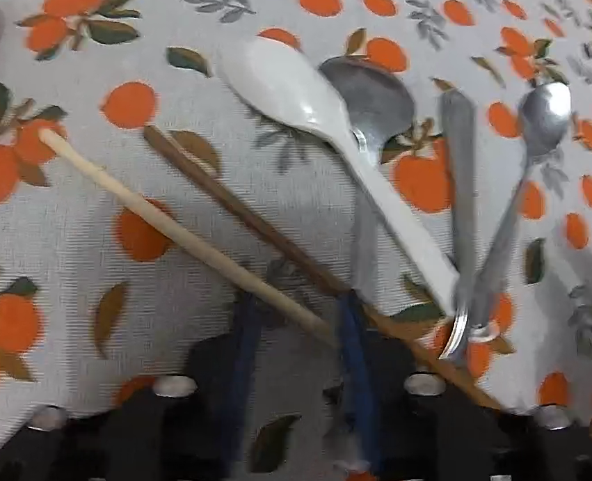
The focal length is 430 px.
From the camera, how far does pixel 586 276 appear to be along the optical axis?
17.4 centimetres

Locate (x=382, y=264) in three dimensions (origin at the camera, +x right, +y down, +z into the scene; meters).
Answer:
(0.030, 0.009, 0.149)

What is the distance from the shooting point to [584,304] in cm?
16.8

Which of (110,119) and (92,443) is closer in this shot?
(92,443)

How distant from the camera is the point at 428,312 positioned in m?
0.148

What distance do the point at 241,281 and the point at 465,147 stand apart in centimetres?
11.3

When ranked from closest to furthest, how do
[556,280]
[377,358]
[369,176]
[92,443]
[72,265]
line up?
1. [92,443]
2. [377,358]
3. [72,265]
4. [369,176]
5. [556,280]

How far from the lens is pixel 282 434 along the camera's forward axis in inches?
4.88

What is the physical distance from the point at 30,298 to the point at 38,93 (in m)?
0.079

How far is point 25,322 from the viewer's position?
0.374ft

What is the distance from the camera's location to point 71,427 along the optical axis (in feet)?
0.225

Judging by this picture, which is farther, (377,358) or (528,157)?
(528,157)

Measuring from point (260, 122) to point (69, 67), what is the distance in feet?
0.268

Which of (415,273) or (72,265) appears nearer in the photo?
(72,265)

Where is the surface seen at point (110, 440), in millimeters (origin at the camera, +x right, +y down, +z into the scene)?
(-32, 36, 64)

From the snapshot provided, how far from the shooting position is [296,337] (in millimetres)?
135

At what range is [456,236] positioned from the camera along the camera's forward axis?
15.8 cm

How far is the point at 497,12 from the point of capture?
22.3 centimetres

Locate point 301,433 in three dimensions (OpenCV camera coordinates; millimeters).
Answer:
(2, 61, 126)

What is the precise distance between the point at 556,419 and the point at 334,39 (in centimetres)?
17.2

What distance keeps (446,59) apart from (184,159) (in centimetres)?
14.0

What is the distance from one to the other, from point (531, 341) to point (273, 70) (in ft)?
0.490

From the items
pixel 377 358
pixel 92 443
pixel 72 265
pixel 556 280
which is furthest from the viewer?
pixel 556 280
